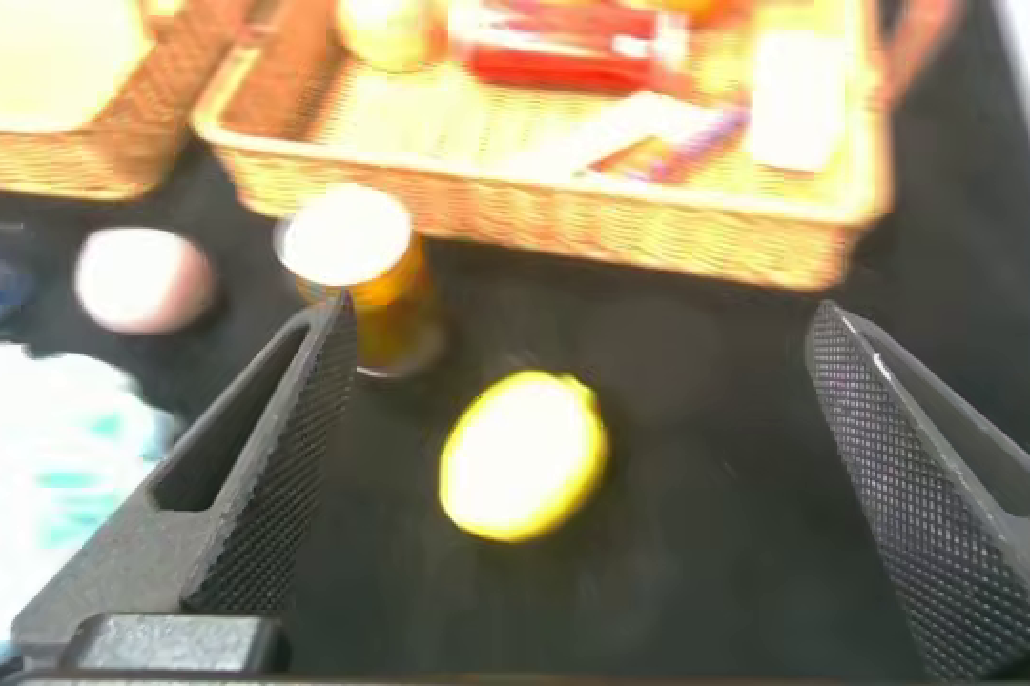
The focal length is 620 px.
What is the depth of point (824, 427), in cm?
33.4
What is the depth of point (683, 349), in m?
0.361
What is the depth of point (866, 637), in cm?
28.4
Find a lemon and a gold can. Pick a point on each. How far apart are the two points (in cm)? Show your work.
Lemon: pixel (525, 454), depth ~ 28.2 cm
Gold can: pixel (351, 250), depth ~ 29.9 cm
Offset in the image plane ~ 12.7 cm
Depth offset = 29.9 - 28.2 = 1.7 cm
Straight-line distance = sqrt(offset in the image plane**2 + depth offset**2) = sqrt(12.7**2 + 1.7**2) = 12.8 cm
